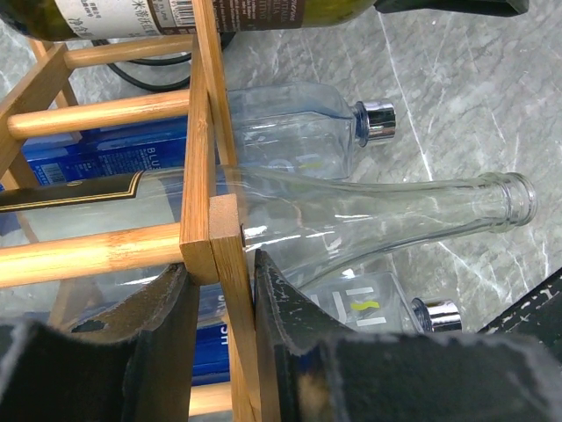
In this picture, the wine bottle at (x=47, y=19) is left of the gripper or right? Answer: Left.
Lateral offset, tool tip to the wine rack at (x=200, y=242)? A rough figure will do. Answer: Left: 6 mm.
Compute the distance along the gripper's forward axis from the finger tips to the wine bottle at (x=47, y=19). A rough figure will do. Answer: 114 mm.
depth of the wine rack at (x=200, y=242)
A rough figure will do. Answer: 106 mm.
